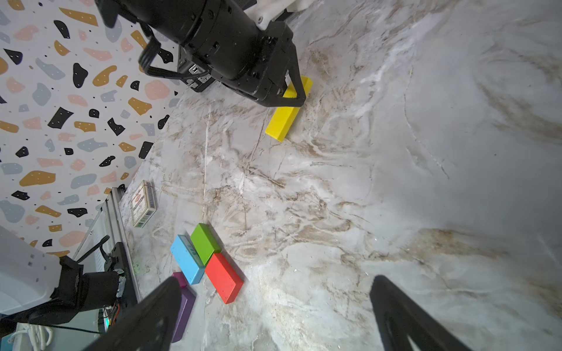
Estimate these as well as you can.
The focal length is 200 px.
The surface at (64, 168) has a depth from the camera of 52.0 cm.
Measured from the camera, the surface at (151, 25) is 15.0 cm away.
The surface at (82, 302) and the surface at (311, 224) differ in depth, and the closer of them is the surface at (311, 224).
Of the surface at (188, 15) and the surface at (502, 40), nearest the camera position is the surface at (188, 15).
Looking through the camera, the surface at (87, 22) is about 43.7 cm away.
